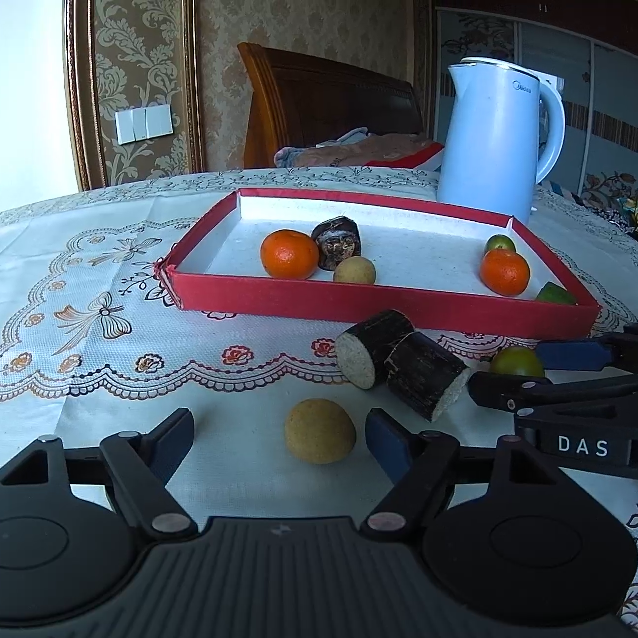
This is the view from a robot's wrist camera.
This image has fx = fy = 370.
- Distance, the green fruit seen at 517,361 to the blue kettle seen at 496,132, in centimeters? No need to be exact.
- 38 centimeters
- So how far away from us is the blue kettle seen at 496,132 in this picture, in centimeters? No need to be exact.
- 37 centimeters
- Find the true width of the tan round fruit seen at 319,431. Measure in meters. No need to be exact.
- 0.03 meters
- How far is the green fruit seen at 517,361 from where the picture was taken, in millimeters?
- 166 millimeters
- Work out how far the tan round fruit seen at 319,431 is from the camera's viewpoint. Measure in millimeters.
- 146 millimeters
